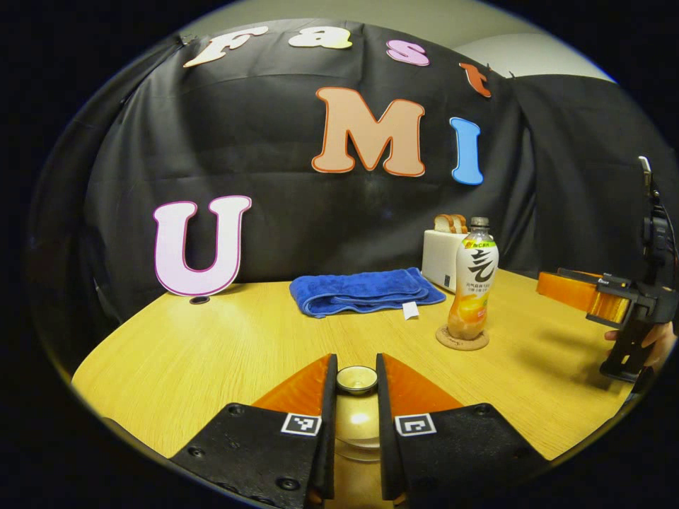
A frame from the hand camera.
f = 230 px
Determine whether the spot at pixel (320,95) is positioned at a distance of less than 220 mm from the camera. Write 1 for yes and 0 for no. 0
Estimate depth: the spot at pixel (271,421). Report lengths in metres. Close to 0.065 m.
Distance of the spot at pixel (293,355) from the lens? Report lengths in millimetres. I'd say 271 mm.
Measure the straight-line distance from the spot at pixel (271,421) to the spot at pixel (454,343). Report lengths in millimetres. ~285 mm
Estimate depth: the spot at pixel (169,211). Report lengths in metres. Looks like 0.489 m.
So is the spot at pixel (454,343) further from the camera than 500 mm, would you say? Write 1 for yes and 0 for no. 0
